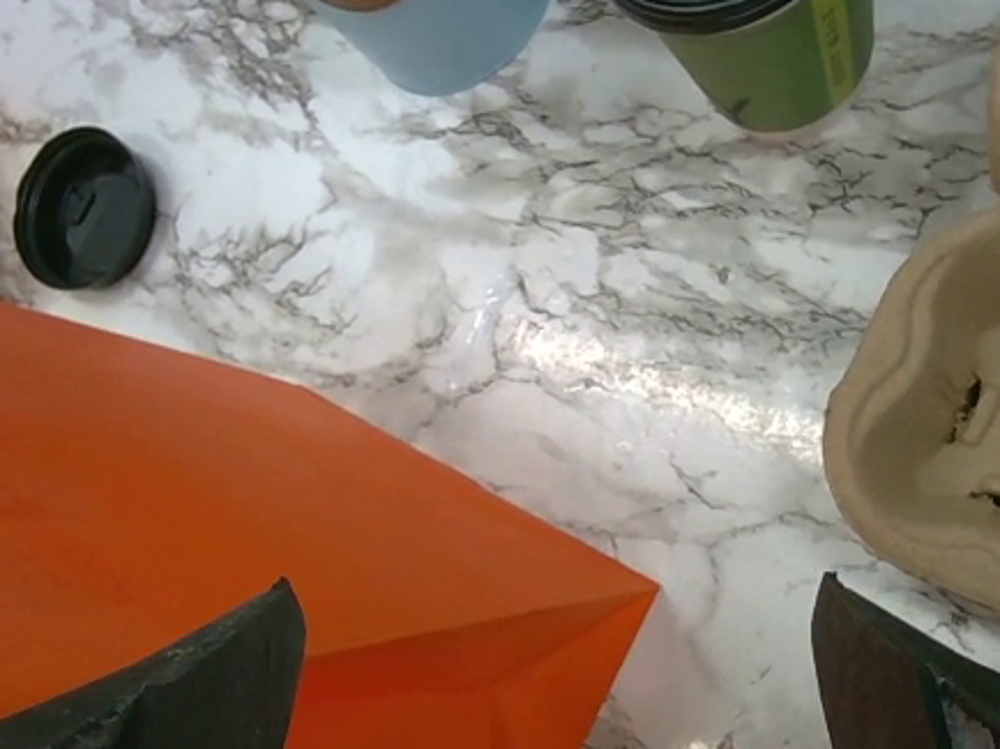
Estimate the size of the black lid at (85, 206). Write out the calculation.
Physical size ≈ 8.8 cm
Endpoints: (85, 127), (85, 286)
Size in pixels = 286 − 127 = 159 px
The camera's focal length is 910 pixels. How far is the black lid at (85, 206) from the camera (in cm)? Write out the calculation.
Depth = focal length × physical size / size in pixels = 910 × 8.8 / 159 = 50.4 cm
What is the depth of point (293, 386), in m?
0.417
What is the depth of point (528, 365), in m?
0.395
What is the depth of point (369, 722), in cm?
21.6
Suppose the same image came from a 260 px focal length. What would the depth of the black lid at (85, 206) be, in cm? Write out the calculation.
Depth = focal length × physical size / size in pixels = 260 × 8.8 / 159 = 14.4 cm
